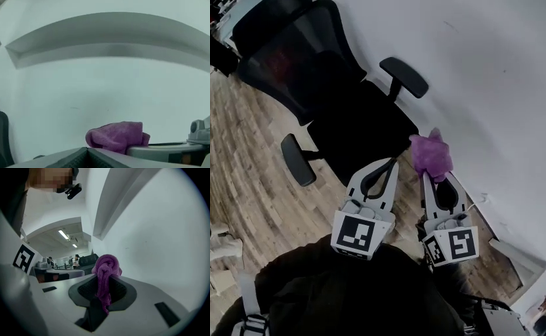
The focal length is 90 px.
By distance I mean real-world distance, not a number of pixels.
dist the spot at pixel (95, 58) to the spot at pixel (136, 87): 27.8cm
the spot at pixel (95, 58) depth estimate: 52.1cm
spatial distance the spot at pixel (142, 114) to the spot at pixel (92, 96): 26.8cm
true distance the spot at pixel (40, 76) to the spot at pixel (110, 27): 54.0cm
the spot at pixel (136, 87) distance from viewpoint: 46.1cm
more remote of the spot at pixel (40, 76) and the spot at pixel (142, 114): the spot at pixel (40, 76)
depth reading for the spot at pixel (110, 27): 49.9cm
farther one between the spot at pixel (92, 96) and the spot at pixel (24, 74): the spot at pixel (24, 74)
